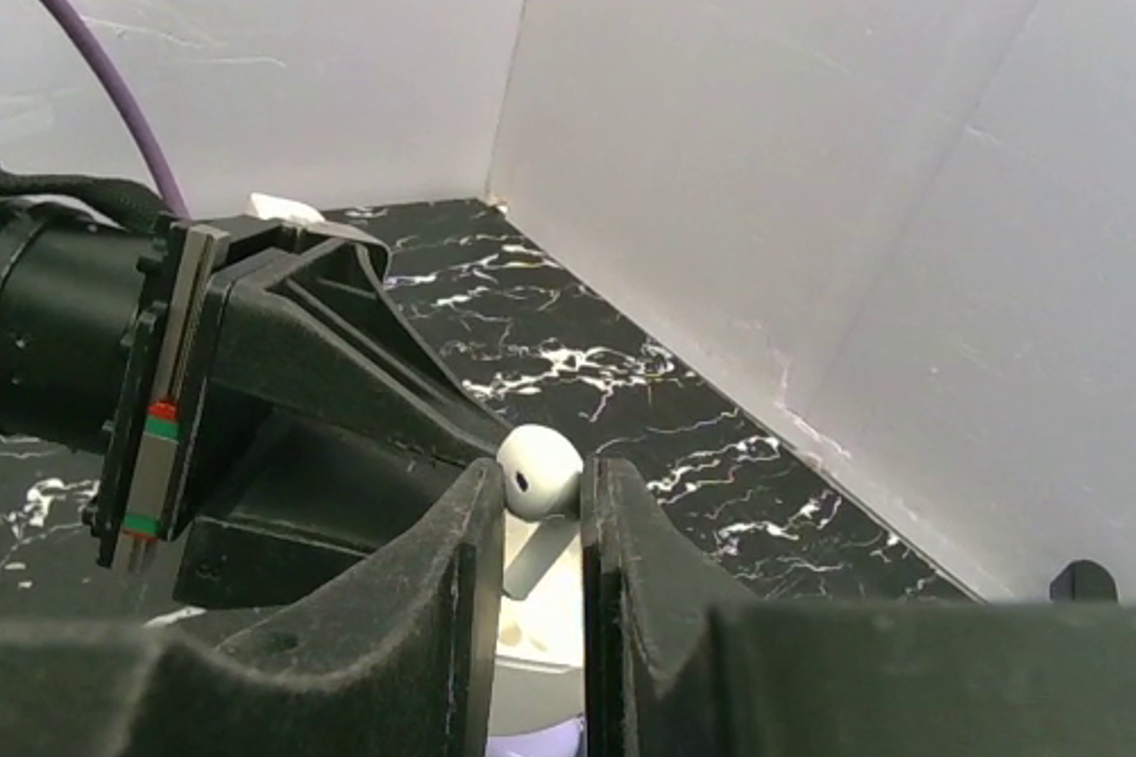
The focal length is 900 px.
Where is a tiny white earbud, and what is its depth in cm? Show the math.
Position in the image: (538, 461)
Edge pixels: (539, 427), (539, 520)
Span in pixels = 520 − 427 = 93 px
Actual span ≈ 1.6 cm
Distance from the camera = focal length × actual span / span in pixels = 900 × 1.6 / 93 = 15.5 cm
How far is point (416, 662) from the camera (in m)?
0.067
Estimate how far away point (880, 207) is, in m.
0.584
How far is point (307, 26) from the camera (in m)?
0.671
